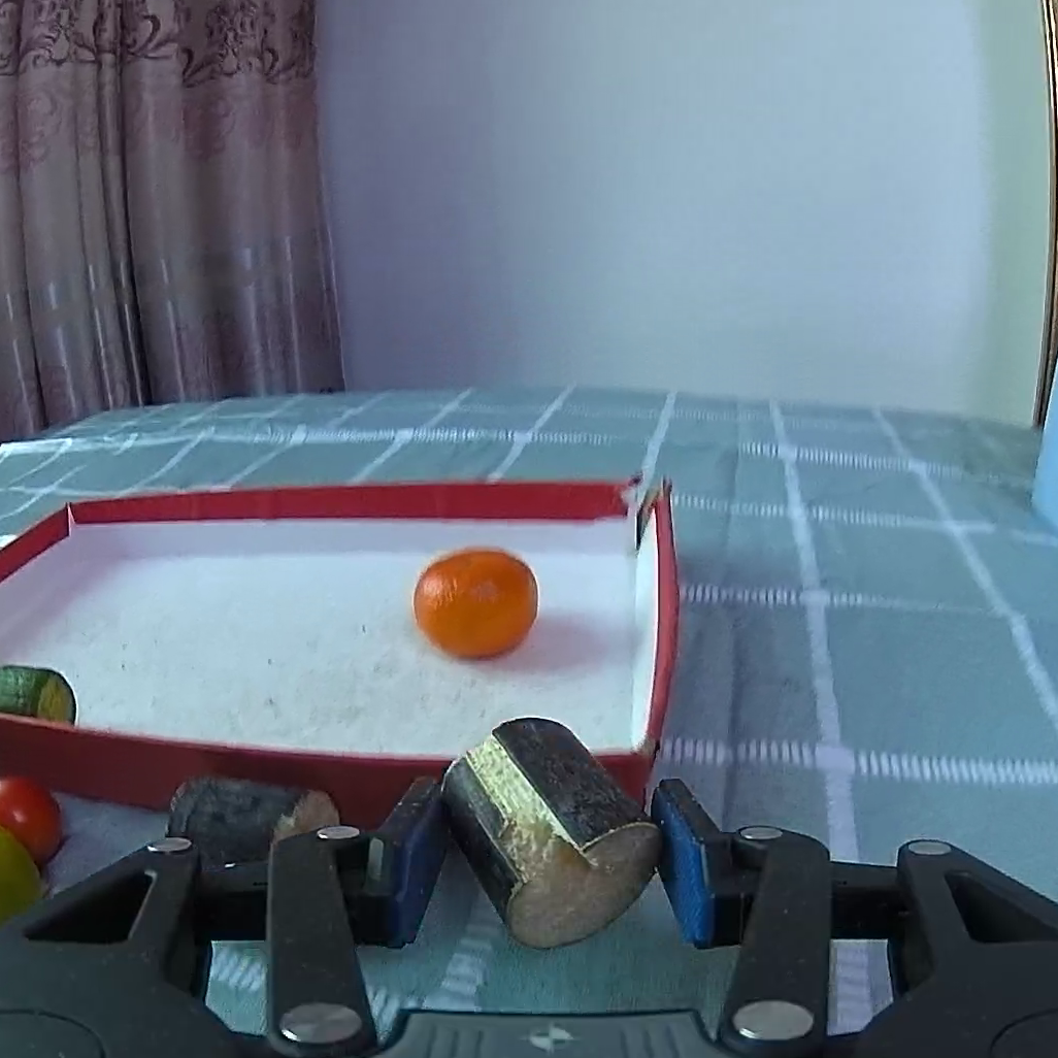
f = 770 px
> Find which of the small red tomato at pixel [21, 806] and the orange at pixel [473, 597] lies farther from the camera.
I'd go with the orange.
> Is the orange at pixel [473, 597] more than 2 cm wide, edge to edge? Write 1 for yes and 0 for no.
1
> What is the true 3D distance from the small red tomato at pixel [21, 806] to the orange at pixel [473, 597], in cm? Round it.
Best guess: 17 cm.
